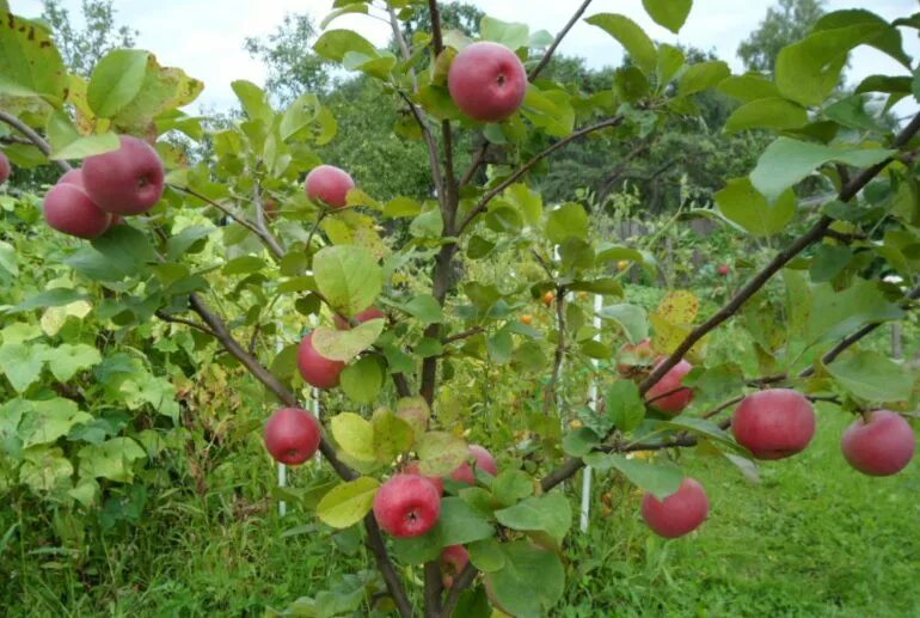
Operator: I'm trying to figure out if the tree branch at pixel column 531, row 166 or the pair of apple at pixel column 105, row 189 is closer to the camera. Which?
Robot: pair of apple
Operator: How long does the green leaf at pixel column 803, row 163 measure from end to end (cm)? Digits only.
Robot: 9.4
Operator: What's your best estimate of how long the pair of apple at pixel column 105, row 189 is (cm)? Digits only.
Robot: 10.3
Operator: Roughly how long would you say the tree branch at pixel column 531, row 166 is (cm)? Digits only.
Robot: 20.6
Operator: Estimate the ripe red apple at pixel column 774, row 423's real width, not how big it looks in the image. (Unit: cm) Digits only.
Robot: 6.7
